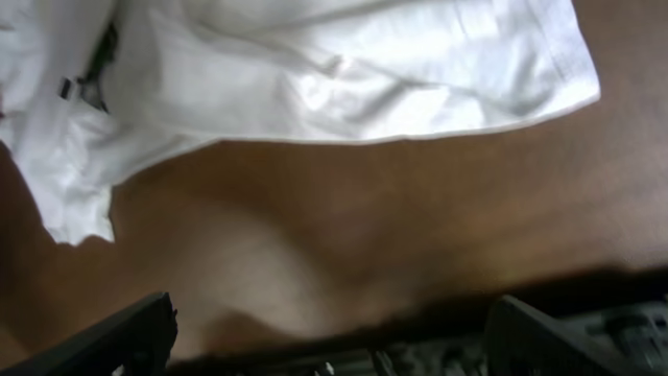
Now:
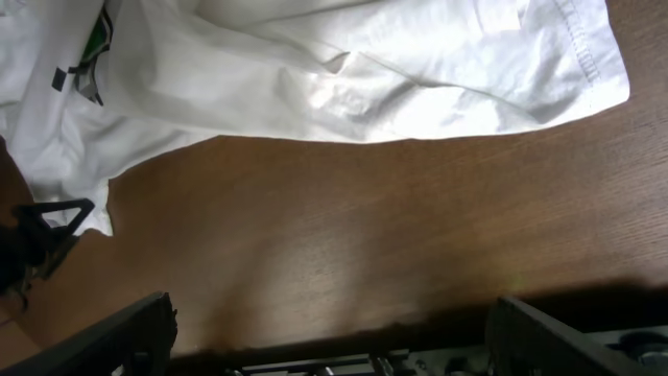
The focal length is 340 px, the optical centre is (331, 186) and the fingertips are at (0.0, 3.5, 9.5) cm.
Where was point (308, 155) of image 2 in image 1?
[306, 159]
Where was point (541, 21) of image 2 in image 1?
[516, 25]
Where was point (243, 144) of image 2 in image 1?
[243, 149]
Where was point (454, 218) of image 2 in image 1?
[446, 214]
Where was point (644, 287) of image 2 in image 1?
[625, 271]
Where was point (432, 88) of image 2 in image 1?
[422, 89]
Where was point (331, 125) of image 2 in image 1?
[328, 127]
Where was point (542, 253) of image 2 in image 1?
[529, 243]
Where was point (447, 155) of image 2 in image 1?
[438, 154]
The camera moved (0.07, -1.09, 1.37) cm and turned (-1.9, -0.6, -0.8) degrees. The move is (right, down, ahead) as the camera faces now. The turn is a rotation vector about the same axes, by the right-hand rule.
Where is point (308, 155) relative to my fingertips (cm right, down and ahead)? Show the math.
In image 1: (306, 159)
Lens distortion: small
Corrected for the turn = (306, 159) rotated by (1.9, 0.6, 0.8) degrees = (310, 147)
Shift in y = 147 - 155 = -8 px, too small to triangulate
Depth ~ 29.5 cm
Right of the camera = (x - centre x) * depth / focal length = (308 - 331) * 29.5 / 340 = -2.0 cm
Down from the camera = (y - centre y) * depth / focal length = (155 - 186) * 29.5 / 340 = -2.7 cm
Offset = (right, down, depth) - fingertips = (-2.0, -2.7, 29.5) - (0.0, 3.5, 9.5) = (-2.0, -6.2, 20.0) cm
Between the fingers? no
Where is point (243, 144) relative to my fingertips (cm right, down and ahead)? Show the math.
In image 1: (243, 149)
Lens distortion: small
Corrected for the turn = (243, 149) rotated by (1.9, 0.6, 0.8) degrees = (247, 136)
Shift in y = 136 - 144 = -8 px, too small to triangulate
Depth ~ 31.7 cm
Right of the camera = (x - centre x) * depth / focal length = (243 - 331) * 31.7 / 340 = -8.2 cm
Down from the camera = (y - centre y) * depth / focal length = (144 - 186) * 31.7 / 340 = -3.9 cm
Offset = (right, down, depth) - fingertips = (-8.2, -3.9, 31.7) - (0.0, 3.5, 9.5) = (-8.2, -7.4, 22.2) cm
Between the fingers? no
